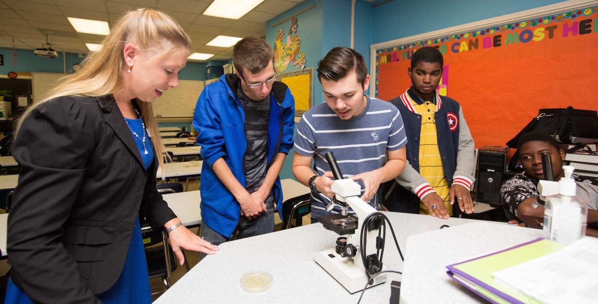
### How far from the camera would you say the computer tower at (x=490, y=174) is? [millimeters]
2742 mm

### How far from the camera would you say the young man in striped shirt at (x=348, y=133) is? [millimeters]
1496 mm

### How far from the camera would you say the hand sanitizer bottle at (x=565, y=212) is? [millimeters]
915 mm

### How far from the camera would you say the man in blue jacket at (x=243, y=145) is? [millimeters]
1723 mm

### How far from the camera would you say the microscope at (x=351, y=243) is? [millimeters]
1072 mm

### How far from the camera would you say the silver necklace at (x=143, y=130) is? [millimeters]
1213 mm

